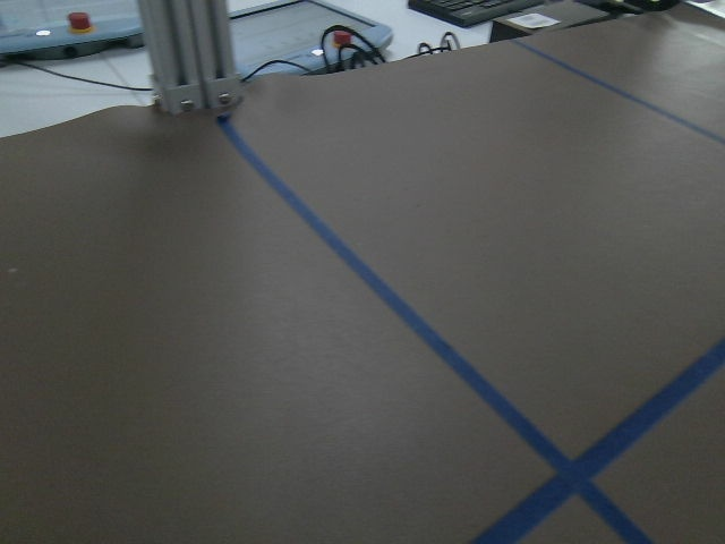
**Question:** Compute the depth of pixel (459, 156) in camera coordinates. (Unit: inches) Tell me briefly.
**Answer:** Relative to the camera, pixel (459, 156) sits at a depth of 16.9 inches.

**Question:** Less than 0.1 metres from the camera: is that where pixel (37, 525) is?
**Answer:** no

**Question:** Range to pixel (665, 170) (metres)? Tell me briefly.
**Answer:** The depth of pixel (665, 170) is 0.438 metres.

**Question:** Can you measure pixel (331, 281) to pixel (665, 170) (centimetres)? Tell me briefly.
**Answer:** Pixel (331, 281) and pixel (665, 170) are 31.3 centimetres apart.

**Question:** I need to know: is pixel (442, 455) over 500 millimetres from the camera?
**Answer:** no

